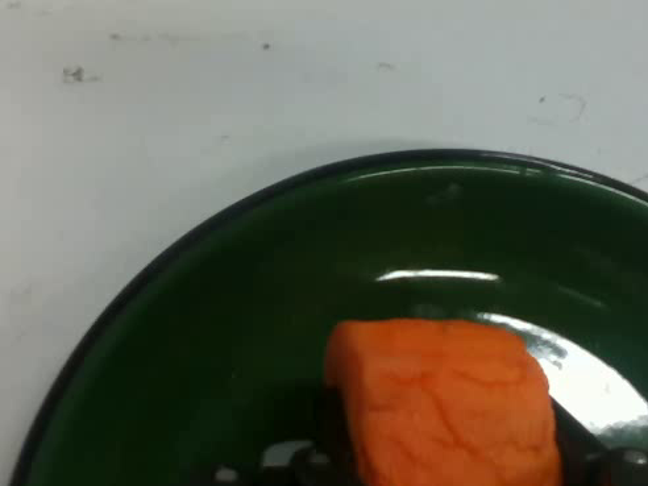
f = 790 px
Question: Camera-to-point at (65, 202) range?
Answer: 24.1 cm

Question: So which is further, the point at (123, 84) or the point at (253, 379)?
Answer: the point at (123, 84)

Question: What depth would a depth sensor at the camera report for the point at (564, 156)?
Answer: 26.0 cm

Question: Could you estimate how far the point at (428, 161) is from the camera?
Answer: 22.8 cm

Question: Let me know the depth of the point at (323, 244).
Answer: 22.7 cm

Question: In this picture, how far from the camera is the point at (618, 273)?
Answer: 23.6 cm

